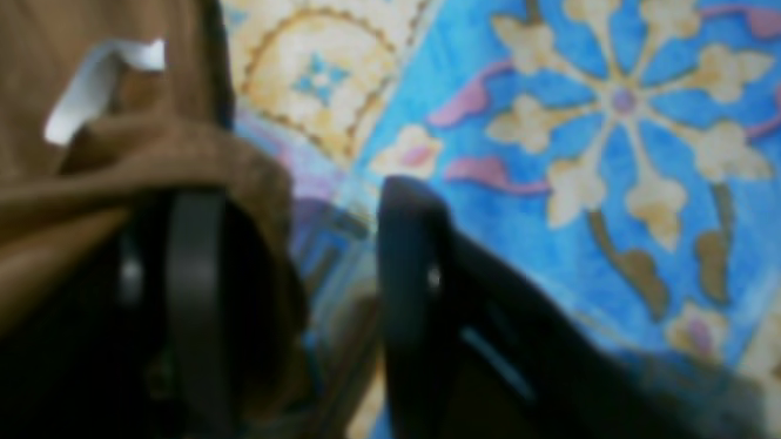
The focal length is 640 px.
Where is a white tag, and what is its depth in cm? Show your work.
Location: (102, 85)
Edges: (44, 127), (147, 42)
Size in pixels = sqrt((147 - 44)**2 + (127 - 42)**2) = 134 px
Real size ~ 2.8 cm
Distance = focal length * real size / size in pixels = 640 * 2.8 / 134 = 13.4 cm
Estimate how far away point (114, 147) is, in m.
0.130
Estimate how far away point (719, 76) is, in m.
0.138
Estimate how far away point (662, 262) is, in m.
0.134
